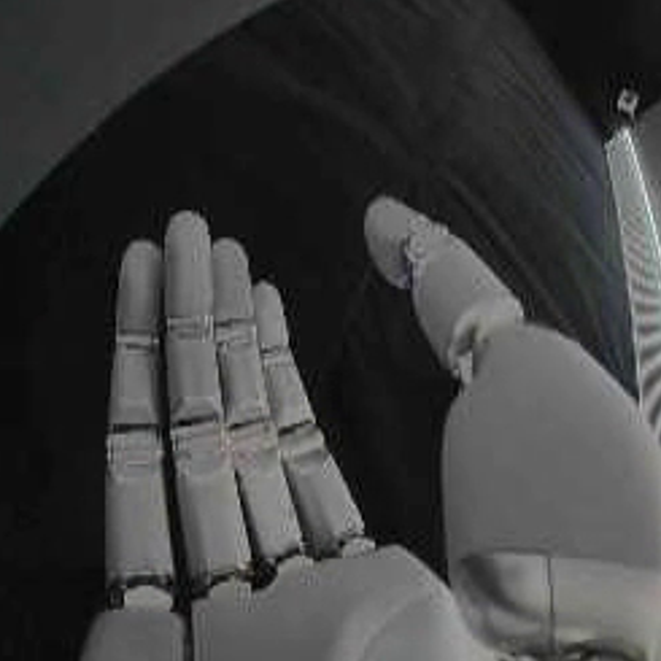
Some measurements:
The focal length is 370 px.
the point at [457, 168] z distance from camera: 979 mm
camera range to the point at [594, 74]: 2148 mm
farther item, the point at [211, 182] vs the point at [376, 290]: the point at [376, 290]
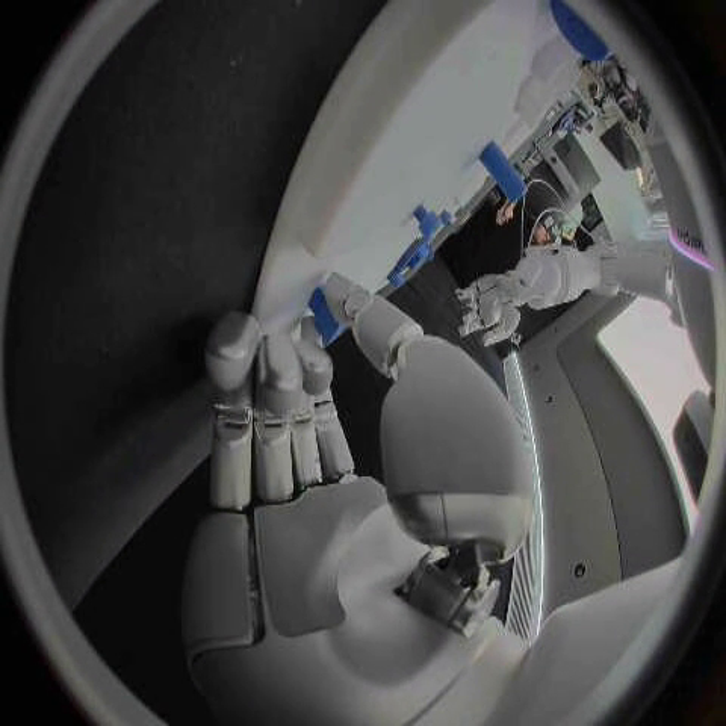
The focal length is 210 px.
the point at [265, 277] z distance from camera: 74 mm
camera range to the point at [218, 313]: 73 mm
farther item, the point at [540, 363] vs the point at [362, 142]: the point at [540, 363]
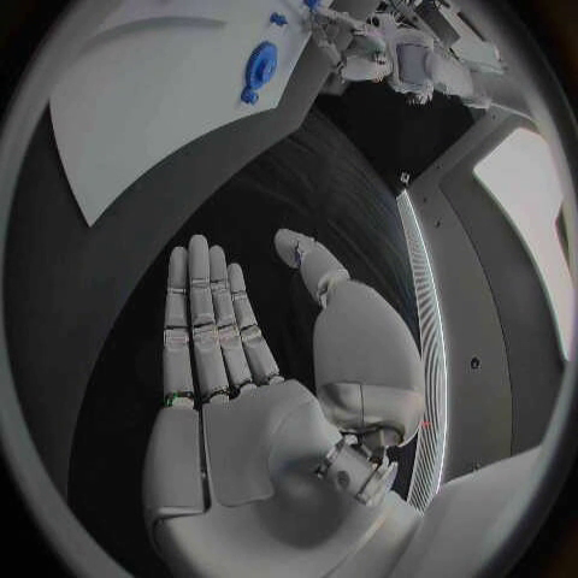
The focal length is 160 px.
the point at [340, 141] z distance from camera: 1918 mm
camera range to the point at [323, 202]: 1024 mm
farther item, the point at [332, 174] vs the point at [226, 225]: the point at [332, 174]
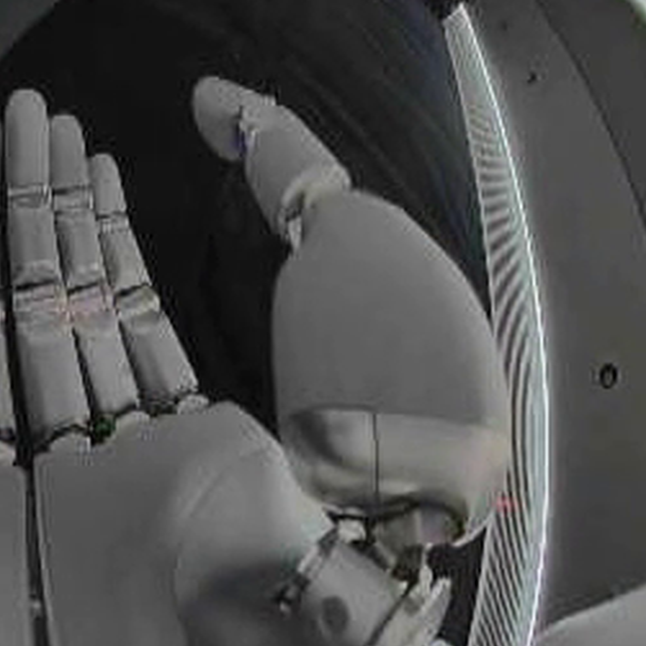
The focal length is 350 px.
the point at [88, 78] z distance from camera: 442 mm
camera range to the point at [487, 39]: 2300 mm
farther item, the point at [467, 186] vs the point at [335, 68]: the point at [467, 186]
